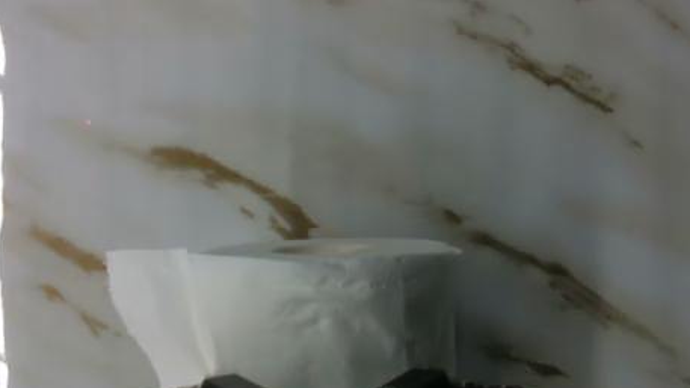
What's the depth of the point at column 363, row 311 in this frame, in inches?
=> Roughly 7.7 inches
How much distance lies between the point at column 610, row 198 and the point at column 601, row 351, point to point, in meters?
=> Roughly 0.076 meters
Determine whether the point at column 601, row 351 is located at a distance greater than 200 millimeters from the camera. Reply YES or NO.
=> YES
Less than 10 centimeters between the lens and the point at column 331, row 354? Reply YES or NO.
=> NO
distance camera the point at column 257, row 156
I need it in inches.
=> Roughly 13.7 inches
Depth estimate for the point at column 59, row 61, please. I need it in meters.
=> Roughly 0.351 meters
